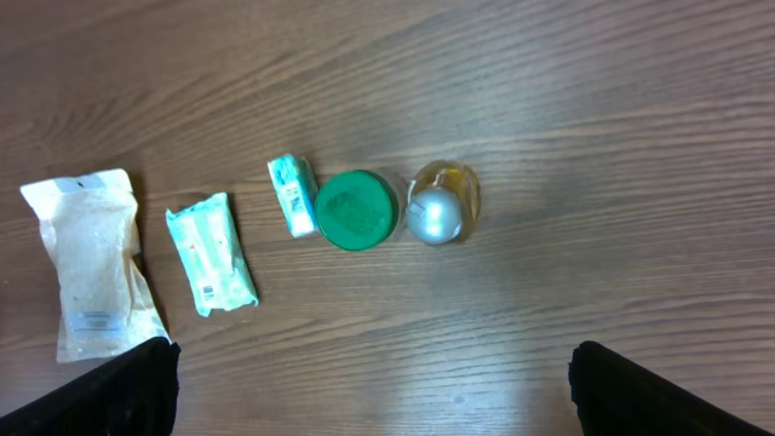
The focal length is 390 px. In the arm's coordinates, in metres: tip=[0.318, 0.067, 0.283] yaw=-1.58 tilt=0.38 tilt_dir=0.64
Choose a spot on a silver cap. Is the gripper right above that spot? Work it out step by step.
Silver cap: pixel (434, 211)
Where the gripper would land: (439, 248)
Gap right in the picture ≈ -0.002 m
Gap up in the picture ≈ 0.022 m
Picture right, in the arm's axes = (cos(yaw), sin(yaw)) = (cos(-1.58), sin(-1.58)) = (-0.009, -1.000)
Picture up, in the arm's axes = (-sin(yaw), cos(yaw)) = (1.000, -0.009)
Move = gap right × picture right + gap up × picture up = -0.002 × (-0.009, -1.000) + 0.022 × (1.000, -0.009) = (0.022, 0.002) m
New position = tip + move = (0.318, 0.067) + (0.022, 0.002) = (0.340, 0.069) m
Length of the move = √(0.022² + 0.002²) = 0.022 m
Lined up (within 0.02 m)? 0.022 ≥ 0.02, so no
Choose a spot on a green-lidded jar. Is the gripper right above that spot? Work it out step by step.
Green-lidded jar: pixel (361, 198)
Where the gripper would land: (439, 248)
Gap right in the picture ≈ -0.069 m
Gap up in the picture ≈ 0.020 m
Picture right, in the arm's axes = (cos(yaw), sin(yaw)) = (cos(-1.58), sin(-1.58)) = (-0.009, -1.000)
Picture up, in the arm's axes = (-sin(yaw), cos(yaw)) = (1.000, -0.009)
Move = gap right × picture right + gap up × picture up = -0.069 × (-0.009, -1.000) + 0.020 × (1.000, -0.009) = (0.021, 0.069) m
New position = tip + move = (0.318, 0.067) + (0.021, 0.069) = (0.339, 0.136) m
Length of the move = √(0.021² + 0.069²) = 0.072 m
Lined up (within 0.02 m)? 0.072 ≥ 0.02, so no
